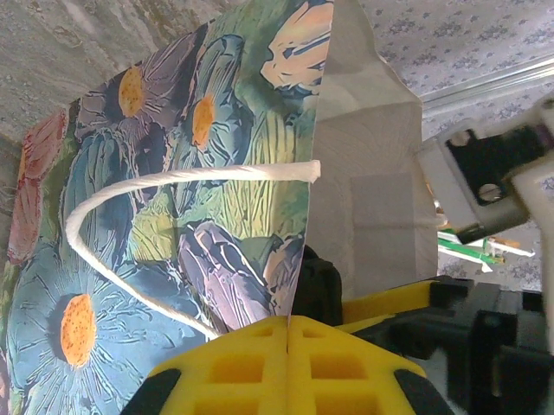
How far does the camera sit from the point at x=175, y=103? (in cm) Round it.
Looks like 15 centimeters.

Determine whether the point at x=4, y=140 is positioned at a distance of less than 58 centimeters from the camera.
Yes.

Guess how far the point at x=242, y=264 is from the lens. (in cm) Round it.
The point at x=242, y=264 sits about 11 centimeters away.

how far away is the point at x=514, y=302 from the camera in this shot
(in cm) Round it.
11 centimeters, roughly.

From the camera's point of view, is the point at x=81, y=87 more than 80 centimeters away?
No.

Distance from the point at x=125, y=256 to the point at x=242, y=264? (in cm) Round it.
~8 centimeters

